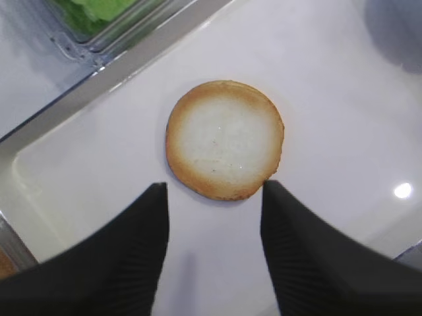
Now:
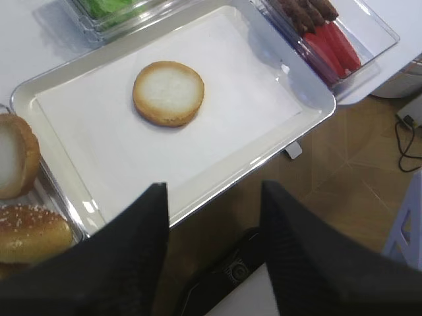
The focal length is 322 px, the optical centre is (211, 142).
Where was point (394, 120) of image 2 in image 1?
out of view
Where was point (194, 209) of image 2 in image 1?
out of view
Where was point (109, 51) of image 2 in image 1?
[120, 67]
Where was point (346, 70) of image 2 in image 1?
out of view
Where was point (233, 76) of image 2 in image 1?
[335, 94]
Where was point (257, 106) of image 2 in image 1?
[374, 153]
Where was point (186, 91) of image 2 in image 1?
[254, 141]
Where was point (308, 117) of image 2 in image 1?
out of view
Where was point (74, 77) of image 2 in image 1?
[70, 115]
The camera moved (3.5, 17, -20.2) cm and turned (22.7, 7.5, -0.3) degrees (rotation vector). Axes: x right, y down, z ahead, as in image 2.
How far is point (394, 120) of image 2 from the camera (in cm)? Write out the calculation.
Match in image 1: out of view, so can't triangulate
Depth ≈ 149.4 cm
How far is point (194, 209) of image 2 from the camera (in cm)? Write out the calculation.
Match in image 1: out of view, so can't triangulate
Depth ≈ 38.9 cm
